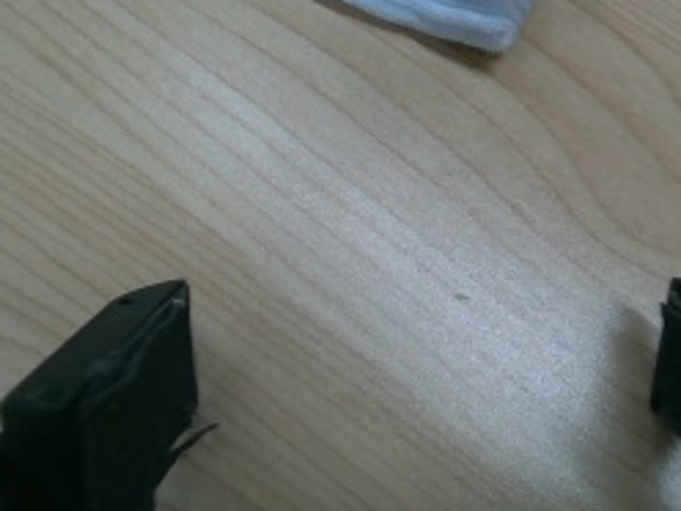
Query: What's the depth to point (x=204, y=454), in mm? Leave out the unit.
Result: 106
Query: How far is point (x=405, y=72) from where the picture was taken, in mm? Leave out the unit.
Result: 125
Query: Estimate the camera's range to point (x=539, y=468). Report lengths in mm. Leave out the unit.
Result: 100
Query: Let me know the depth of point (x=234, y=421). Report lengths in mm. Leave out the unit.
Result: 107
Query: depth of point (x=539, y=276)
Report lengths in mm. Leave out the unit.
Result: 110
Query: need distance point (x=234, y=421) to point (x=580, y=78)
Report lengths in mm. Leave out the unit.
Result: 96
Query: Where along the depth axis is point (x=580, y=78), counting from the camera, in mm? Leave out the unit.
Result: 121
